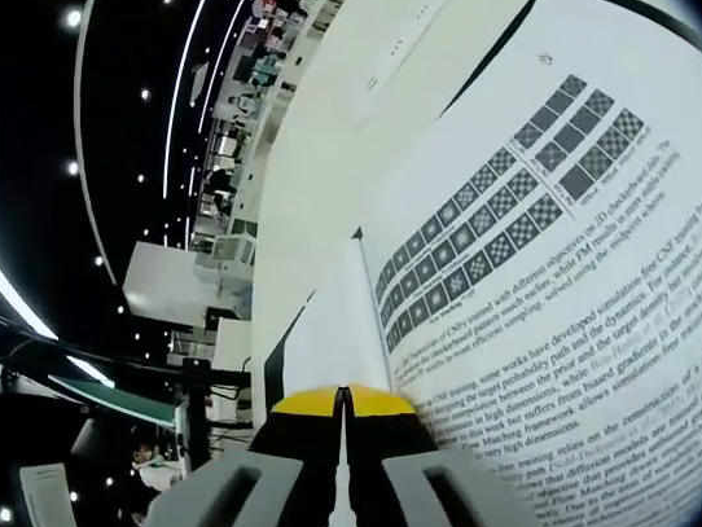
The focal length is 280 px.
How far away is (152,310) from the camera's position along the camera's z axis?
364.8 cm

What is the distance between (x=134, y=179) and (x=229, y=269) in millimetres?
2559

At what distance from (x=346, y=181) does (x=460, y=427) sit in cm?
21.3

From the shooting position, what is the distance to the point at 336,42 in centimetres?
41.5

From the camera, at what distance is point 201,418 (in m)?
0.349

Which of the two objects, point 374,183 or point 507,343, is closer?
point 507,343

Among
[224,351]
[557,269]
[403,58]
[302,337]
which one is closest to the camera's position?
[557,269]

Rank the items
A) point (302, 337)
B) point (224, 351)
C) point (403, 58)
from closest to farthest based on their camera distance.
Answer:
point (403, 58) < point (302, 337) < point (224, 351)

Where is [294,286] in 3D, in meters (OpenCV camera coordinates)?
(-0.067, 0.028, 0.323)

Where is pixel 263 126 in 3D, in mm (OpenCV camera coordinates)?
(-782, -1257, 2178)

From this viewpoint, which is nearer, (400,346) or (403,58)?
(400,346)

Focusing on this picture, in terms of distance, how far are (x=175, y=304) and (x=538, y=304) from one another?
4.624 metres

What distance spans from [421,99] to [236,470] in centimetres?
20.5

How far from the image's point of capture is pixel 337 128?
0.293m

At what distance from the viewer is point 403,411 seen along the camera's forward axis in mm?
87

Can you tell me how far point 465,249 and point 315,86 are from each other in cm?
52.7

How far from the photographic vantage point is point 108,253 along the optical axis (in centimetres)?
302.2

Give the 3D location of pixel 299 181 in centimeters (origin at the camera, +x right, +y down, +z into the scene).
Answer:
(-7.6, -12.4, 39.5)

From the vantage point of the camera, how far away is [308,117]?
1.463 feet

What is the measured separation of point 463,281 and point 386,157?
121mm

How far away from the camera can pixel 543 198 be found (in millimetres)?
70

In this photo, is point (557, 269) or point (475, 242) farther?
point (475, 242)

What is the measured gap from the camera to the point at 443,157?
11.6 cm
